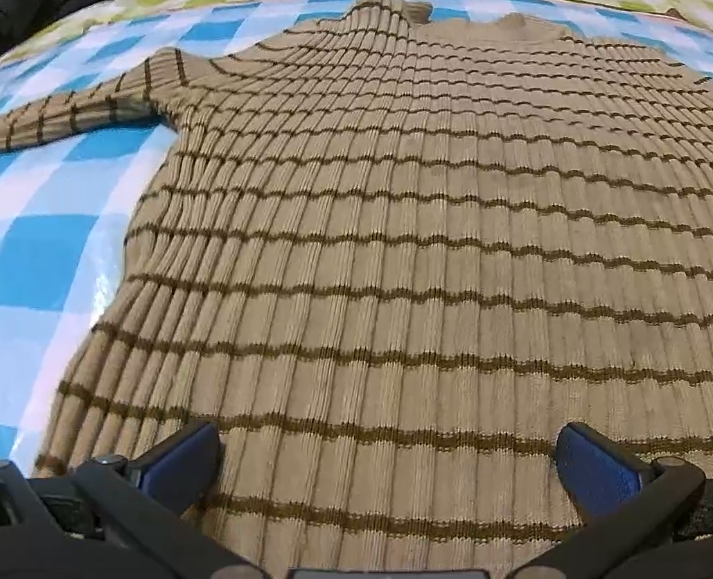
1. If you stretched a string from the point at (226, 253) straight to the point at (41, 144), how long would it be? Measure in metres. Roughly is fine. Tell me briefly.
It comes to 0.21 metres.
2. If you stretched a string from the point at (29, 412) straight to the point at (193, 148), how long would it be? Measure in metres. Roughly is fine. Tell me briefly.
It comes to 0.16 metres.
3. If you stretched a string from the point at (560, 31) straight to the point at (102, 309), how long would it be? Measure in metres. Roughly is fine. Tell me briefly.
It comes to 0.41 metres.
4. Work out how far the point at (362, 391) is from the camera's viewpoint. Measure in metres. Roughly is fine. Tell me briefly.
About 0.16 metres from the camera.
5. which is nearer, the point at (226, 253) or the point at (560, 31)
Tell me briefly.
The point at (226, 253) is the nearer one.
